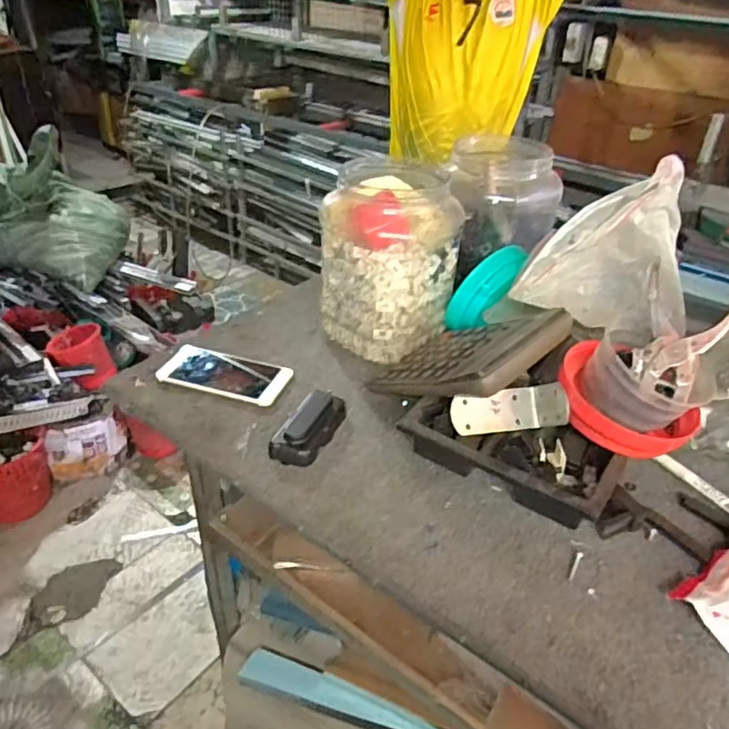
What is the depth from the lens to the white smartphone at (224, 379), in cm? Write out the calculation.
Edges: (166, 362), (284, 390)
True size across the line of sight ≈ 15.0 cm
Size in pixels = √((284 - 166)² + (390 - 362)²) = 121 px
Focal length ≈ 600 px
Distance = focal length · true size / size in pixels = 600 · 15.0 / 121 = 74.4 cm
